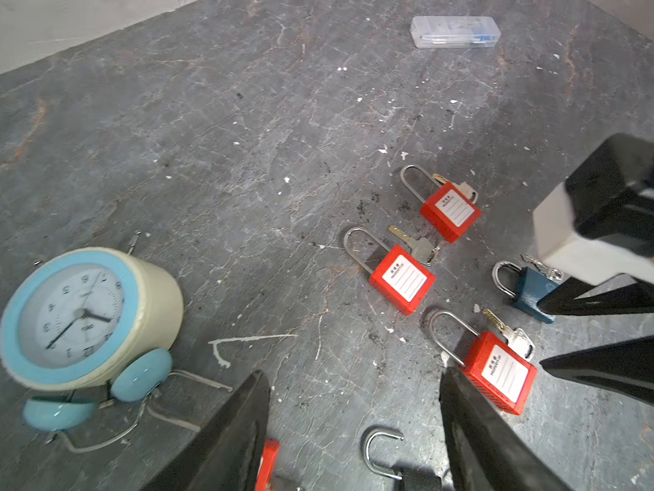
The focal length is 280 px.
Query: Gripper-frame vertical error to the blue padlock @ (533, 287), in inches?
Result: down: 2.7 inches
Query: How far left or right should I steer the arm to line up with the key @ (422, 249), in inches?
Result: right: 2.7 inches
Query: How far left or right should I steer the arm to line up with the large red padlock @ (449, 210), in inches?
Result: right: 3.7 inches
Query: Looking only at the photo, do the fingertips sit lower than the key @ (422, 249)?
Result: yes
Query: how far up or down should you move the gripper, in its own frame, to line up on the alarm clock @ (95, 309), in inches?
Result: down: 1.3 inches
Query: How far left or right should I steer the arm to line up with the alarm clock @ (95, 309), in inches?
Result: left: 6.6 inches
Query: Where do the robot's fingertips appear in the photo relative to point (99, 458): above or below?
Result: above
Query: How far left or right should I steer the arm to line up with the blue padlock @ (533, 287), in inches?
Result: right: 6.6 inches
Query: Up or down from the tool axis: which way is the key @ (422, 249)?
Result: down
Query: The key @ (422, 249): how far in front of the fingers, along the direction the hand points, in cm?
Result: 17.0 centimetres
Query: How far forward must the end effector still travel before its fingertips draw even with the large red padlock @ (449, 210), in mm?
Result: 185 millimetres
